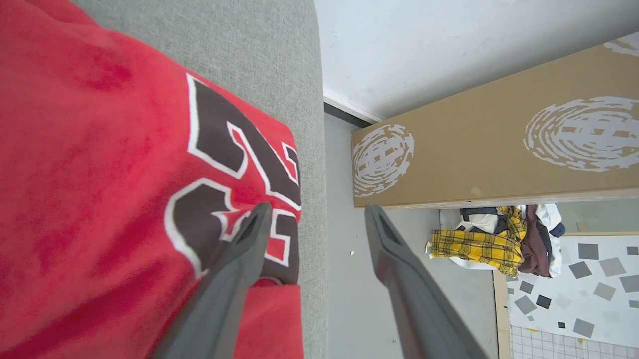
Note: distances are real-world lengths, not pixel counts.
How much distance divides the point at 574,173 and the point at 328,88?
496 millimetres

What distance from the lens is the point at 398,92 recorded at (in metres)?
0.616

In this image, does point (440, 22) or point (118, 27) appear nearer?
point (118, 27)

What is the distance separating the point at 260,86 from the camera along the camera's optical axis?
180 mm

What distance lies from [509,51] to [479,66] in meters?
0.056

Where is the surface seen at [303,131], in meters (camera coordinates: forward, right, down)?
(0.207, -0.012, -0.040)

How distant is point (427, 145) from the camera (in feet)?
1.902

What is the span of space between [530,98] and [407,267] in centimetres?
53.1

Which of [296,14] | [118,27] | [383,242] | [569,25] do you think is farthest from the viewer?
[569,25]

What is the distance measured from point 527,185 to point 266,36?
1.576 ft

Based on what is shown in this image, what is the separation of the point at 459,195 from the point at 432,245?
0.516 m

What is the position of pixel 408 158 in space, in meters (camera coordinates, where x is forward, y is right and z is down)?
(0.612, 0.226, -0.050)

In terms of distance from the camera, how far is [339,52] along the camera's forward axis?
488mm

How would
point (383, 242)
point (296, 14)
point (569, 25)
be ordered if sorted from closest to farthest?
point (383, 242) → point (296, 14) → point (569, 25)

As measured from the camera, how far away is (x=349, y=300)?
2.077 feet

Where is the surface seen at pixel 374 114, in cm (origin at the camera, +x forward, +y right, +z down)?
(72.7, 16.8, -18.8)

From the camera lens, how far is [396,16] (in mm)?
405

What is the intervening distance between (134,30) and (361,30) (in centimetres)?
39.9

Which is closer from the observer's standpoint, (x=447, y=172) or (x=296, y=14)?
(x=296, y=14)

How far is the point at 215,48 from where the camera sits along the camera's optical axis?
0.158 metres

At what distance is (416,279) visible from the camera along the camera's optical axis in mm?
68

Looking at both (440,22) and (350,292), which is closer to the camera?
(440,22)

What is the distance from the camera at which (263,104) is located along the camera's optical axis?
0.179 metres
